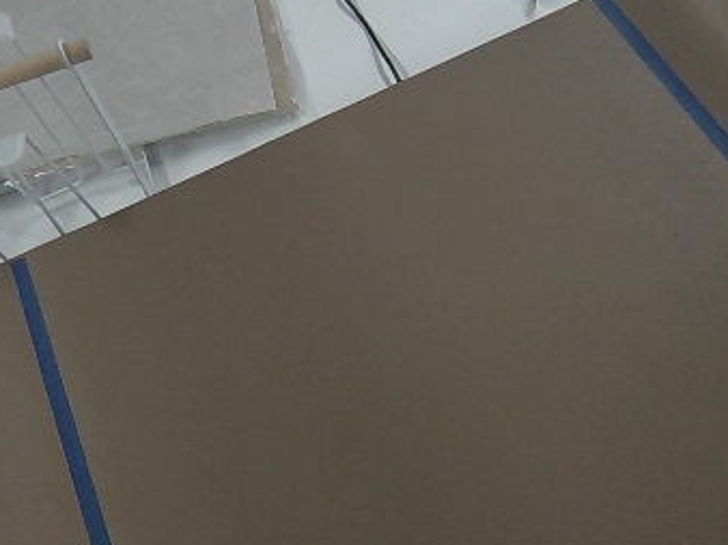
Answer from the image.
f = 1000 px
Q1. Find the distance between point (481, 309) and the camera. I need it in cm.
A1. 54.7 cm, roughly.

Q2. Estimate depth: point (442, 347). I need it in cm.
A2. About 53.9 cm from the camera.

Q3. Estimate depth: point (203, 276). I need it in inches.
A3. About 23.0 in.

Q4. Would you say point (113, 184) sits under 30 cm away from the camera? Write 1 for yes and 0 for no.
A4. 0

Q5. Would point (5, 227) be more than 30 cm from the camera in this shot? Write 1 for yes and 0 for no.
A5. 1

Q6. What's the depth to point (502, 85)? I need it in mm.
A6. 620 mm from the camera.

